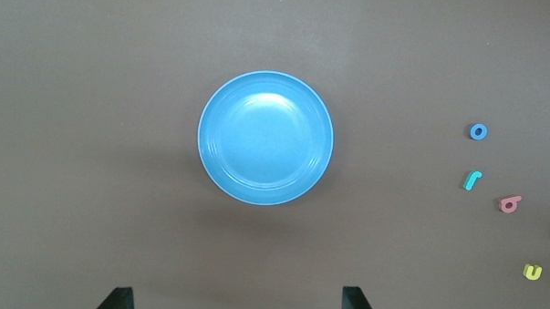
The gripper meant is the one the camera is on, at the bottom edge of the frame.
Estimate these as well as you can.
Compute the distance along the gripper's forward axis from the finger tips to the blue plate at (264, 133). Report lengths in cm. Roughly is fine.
37 centimetres
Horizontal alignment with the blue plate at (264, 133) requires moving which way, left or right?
Right
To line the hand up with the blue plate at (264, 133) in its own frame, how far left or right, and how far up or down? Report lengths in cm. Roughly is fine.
Right: 2 centimetres / up: 7 centimetres
